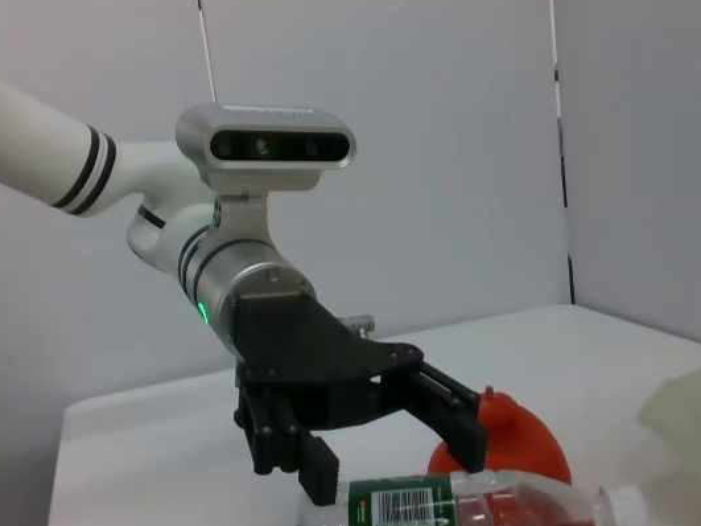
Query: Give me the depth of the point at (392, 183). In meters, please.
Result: The camera is 0.902m from the point at (392, 183).
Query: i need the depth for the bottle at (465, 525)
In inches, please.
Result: Approximately 15.5in.
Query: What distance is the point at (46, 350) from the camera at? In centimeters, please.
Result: The point at (46, 350) sits about 83.2cm away.
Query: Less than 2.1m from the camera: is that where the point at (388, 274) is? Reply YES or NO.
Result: YES
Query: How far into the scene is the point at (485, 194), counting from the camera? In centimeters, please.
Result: 93.4cm or so.
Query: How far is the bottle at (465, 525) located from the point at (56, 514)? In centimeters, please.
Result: About 32.3cm, straight-line.
